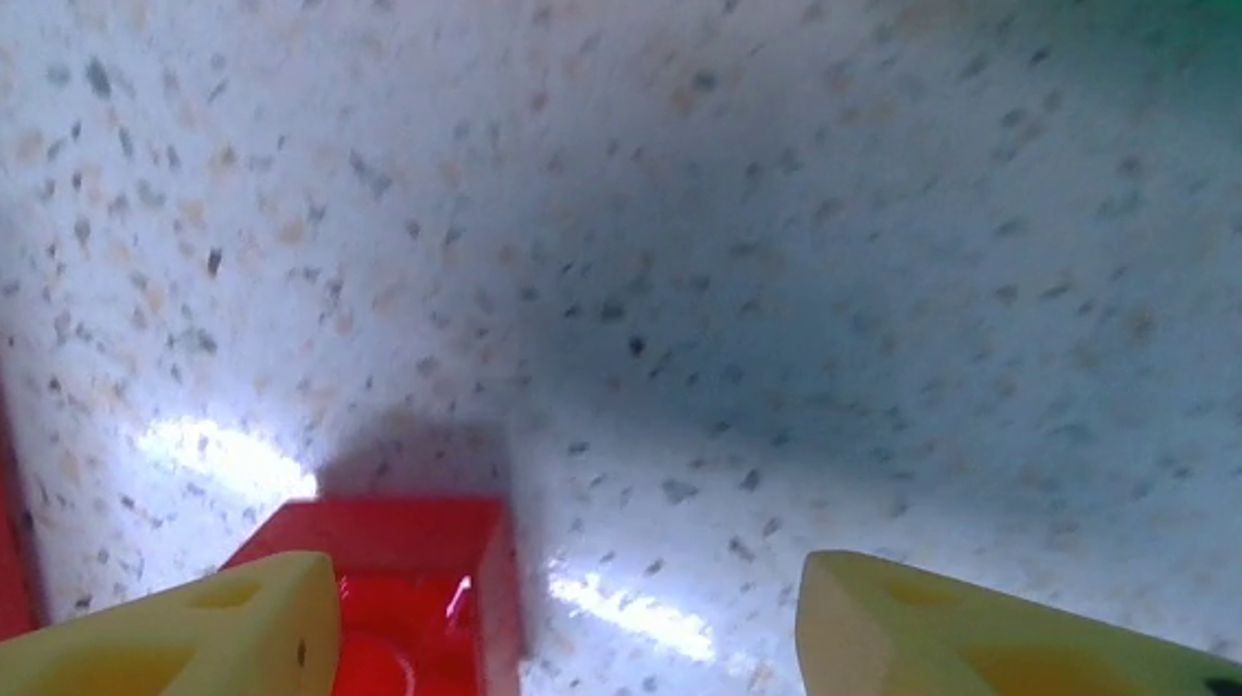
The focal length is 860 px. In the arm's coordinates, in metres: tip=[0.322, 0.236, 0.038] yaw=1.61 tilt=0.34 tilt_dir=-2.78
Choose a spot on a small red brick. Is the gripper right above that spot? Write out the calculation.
Small red brick: pixel (408, 640)
Where the gripper would land: (585, 498)
Offset right in the image ~ -0.019 m
Offset up in the image ~ -0.010 m
Image right, in the arm's axes = (cos(yaw), sin(yaw)) = (cos(1.61), sin(1.61)) = (-0.039, 0.999)
Image up, in the arm's axes = (-sin(yaw), cos(yaw)) = (-0.999, -0.039)
Move = offset right * image right + offset up * image up = -0.019 * (-0.039, 0.999) + (-0.010) * (-0.999, -0.039) = (0.011, -0.019) m
Goal = tip + move = (0.322, 0.236) + (0.011, -0.019) = (0.333, 0.217) m
Length of the move = sqrt(0.011**2 + (-0.019)**2) = 0.022 m
Lined up (within 0.02 m)? 0.022 >= 0.02, so no
